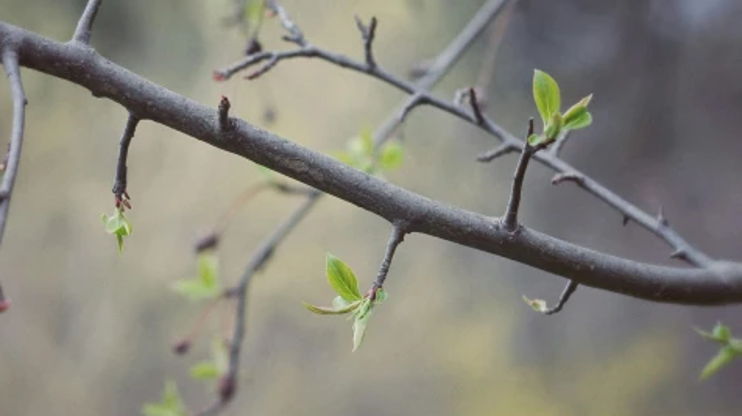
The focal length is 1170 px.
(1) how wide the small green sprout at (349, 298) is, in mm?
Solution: 20 millimetres
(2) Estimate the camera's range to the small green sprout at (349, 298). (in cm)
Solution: 33.3 centimetres
